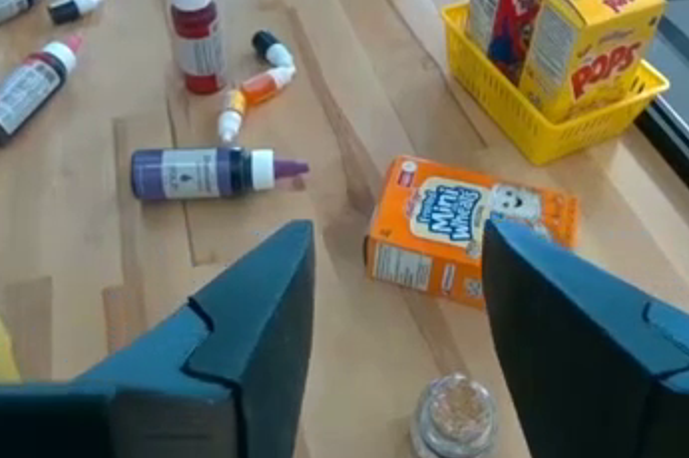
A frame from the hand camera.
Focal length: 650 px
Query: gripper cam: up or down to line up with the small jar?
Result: Down.
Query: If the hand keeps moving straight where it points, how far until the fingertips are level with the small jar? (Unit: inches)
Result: 5.5 inches.
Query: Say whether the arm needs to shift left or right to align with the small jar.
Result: Right.
